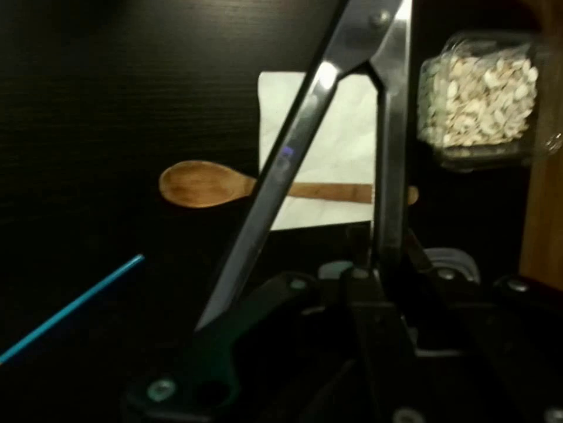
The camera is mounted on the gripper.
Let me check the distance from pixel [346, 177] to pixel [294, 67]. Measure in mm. 135 millimetres
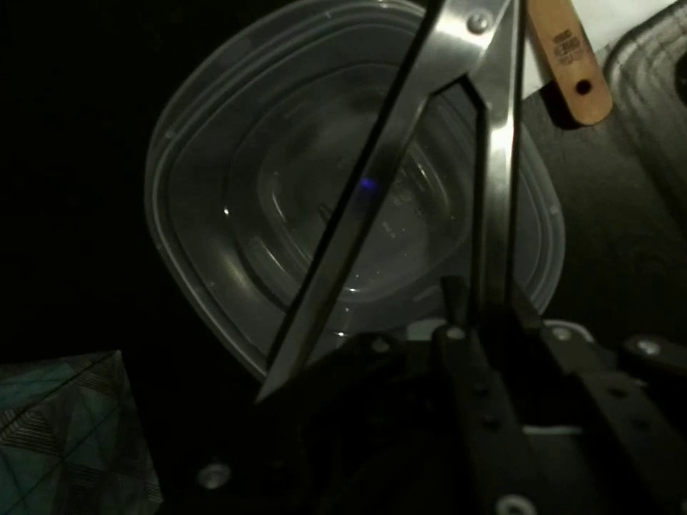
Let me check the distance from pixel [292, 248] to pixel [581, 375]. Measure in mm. 230 millimetres
